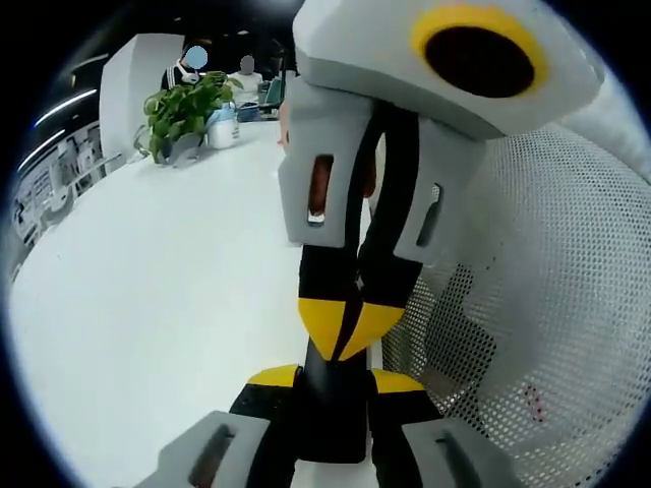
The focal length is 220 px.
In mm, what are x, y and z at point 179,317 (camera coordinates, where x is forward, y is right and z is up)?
(136, -128, -45)

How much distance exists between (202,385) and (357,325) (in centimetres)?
11.0

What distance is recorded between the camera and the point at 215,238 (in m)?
0.214

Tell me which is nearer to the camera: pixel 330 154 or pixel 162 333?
pixel 330 154

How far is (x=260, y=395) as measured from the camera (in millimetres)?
71

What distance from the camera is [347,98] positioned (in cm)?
6.0

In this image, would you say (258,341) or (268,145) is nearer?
(258,341)

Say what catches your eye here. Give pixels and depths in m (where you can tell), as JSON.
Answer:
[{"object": "slim black remote control", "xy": [331, 417], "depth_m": 0.085}, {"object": "white bench", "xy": [153, 304]}, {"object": "potted plant", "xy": [183, 111], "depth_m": 0.384}]

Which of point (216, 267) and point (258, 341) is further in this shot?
point (216, 267)

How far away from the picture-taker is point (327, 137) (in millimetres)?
69

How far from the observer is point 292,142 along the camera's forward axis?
0.228 feet

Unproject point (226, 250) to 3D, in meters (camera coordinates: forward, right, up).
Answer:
(0.202, -0.116, 0.012)

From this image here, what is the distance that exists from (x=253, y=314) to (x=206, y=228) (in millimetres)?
148

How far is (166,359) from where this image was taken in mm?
107

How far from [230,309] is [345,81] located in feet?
0.539

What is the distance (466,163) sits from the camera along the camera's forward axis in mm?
73

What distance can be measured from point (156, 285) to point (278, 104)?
6.074 feet

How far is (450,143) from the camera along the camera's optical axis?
0.227ft
